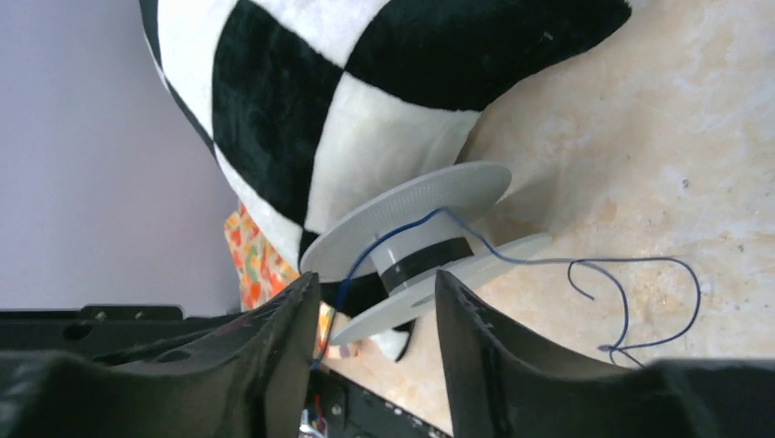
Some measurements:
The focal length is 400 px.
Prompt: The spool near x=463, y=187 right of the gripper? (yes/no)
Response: yes

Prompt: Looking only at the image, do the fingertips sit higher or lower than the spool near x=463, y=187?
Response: lower

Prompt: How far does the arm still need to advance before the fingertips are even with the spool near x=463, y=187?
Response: 13.9 centimeters

